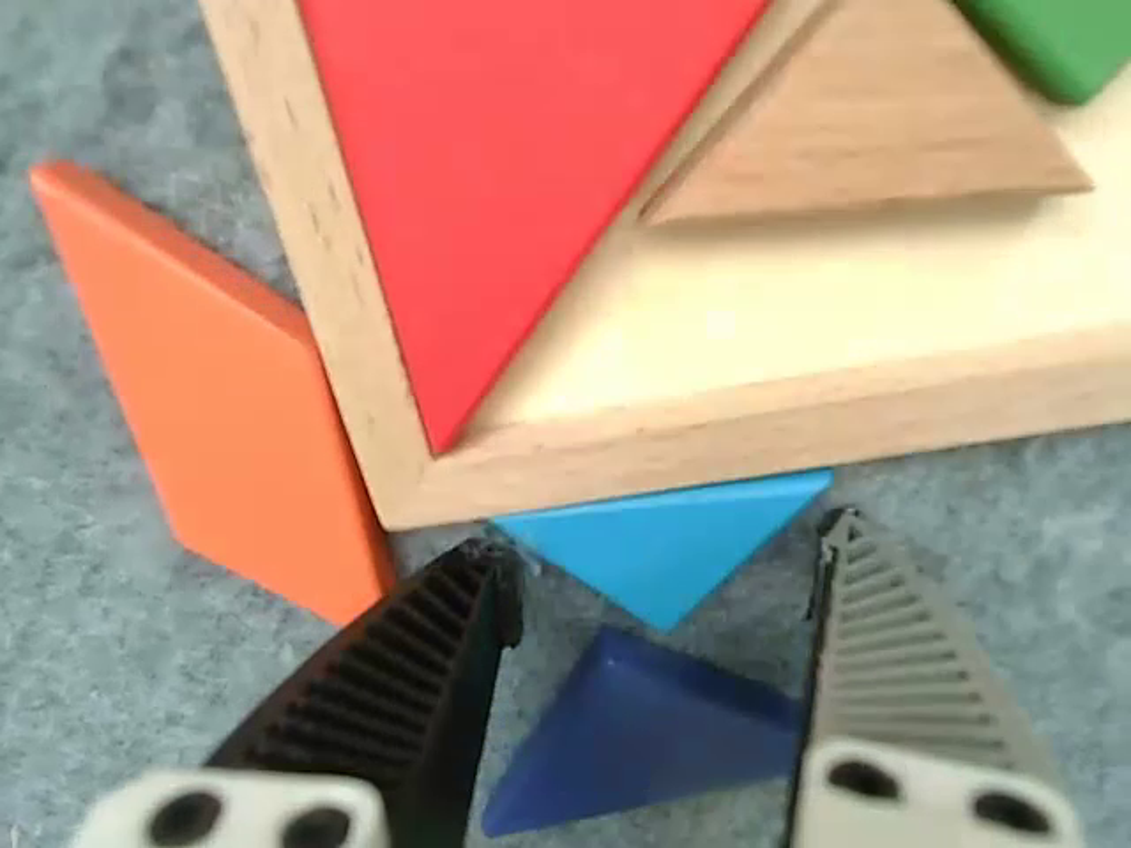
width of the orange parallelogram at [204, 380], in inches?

Around 1.0 in, I'd say.

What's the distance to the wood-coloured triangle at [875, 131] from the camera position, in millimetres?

Depth: 85 mm.

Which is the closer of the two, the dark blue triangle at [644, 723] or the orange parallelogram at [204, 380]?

The closer one is the orange parallelogram.

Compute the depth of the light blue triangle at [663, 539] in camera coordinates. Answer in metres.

It's about 0.110 m away.

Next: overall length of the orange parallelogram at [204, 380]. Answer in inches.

Maybe 2.2 in.

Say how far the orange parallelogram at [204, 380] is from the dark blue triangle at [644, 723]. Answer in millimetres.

That's roughly 81 mm.

